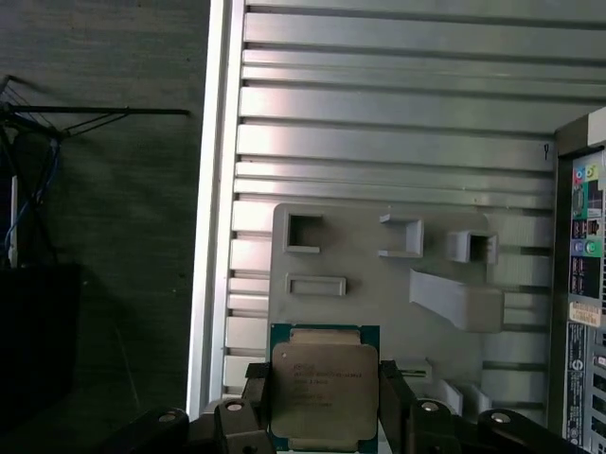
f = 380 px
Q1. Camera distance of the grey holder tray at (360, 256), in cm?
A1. 37.9 cm.

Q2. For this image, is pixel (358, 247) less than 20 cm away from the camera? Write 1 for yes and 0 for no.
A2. 0

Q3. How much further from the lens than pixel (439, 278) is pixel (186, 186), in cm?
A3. 93.9 cm.

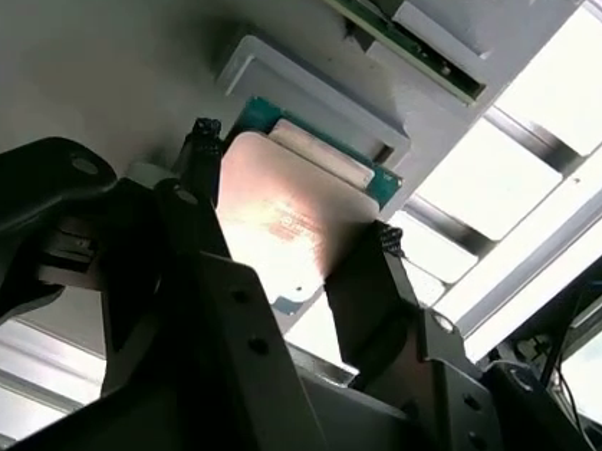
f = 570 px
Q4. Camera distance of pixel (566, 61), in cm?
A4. 18.0 cm.

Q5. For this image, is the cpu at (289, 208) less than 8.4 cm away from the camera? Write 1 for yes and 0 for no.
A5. 0

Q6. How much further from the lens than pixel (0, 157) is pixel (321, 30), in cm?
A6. 7.0 cm.

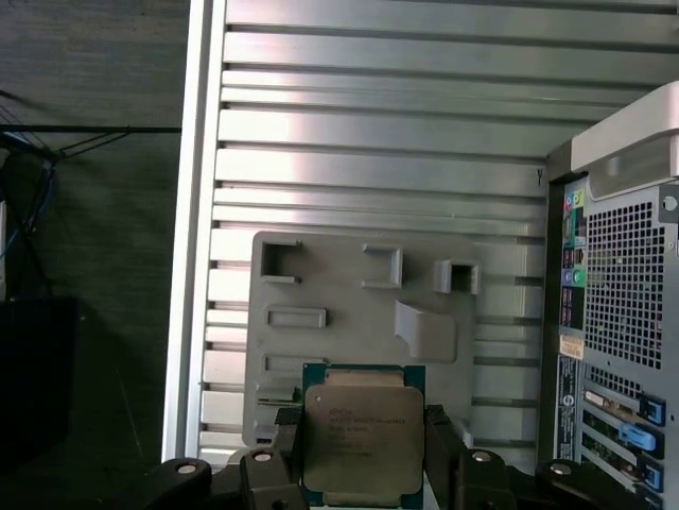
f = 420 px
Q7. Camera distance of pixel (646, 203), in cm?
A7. 28.5 cm.

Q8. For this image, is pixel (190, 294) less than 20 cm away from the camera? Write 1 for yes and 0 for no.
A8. 0

